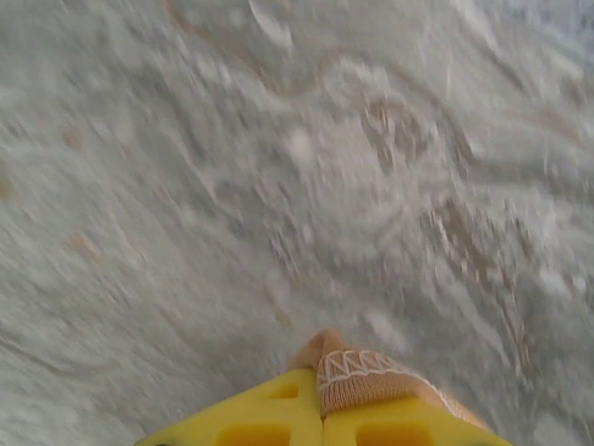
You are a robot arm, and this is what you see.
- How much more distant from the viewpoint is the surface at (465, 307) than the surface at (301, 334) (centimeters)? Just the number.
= 5.4
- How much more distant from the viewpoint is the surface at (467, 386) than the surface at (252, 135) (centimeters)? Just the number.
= 3.9
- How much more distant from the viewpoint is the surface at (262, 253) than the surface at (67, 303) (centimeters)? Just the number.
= 4.3
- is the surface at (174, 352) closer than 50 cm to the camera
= yes
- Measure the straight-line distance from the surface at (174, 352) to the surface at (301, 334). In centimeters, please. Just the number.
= 6.3
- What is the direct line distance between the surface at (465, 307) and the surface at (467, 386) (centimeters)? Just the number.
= 4.7
